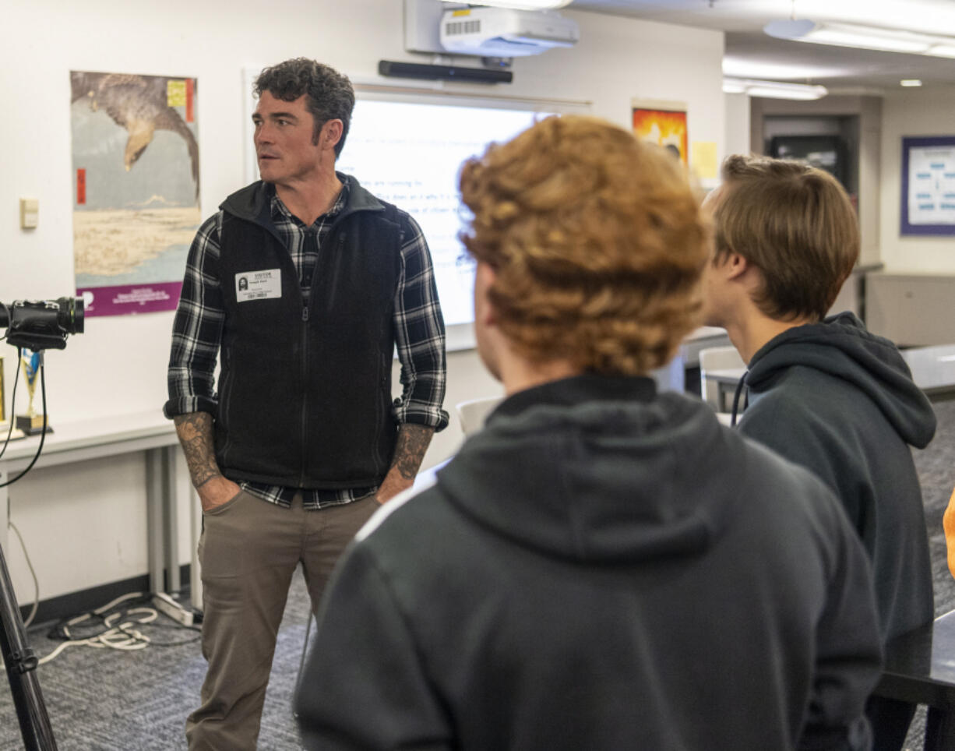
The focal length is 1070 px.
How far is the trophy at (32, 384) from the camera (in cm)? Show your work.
Opposite edges: (28, 349), (28, 436)
Physical size: about 28.4 cm
Size in the image = 436 - 349 = 87 px
Depth = focal length * physical size / size in the image = 1070 * 28.4 / 87 = 349.3 cm
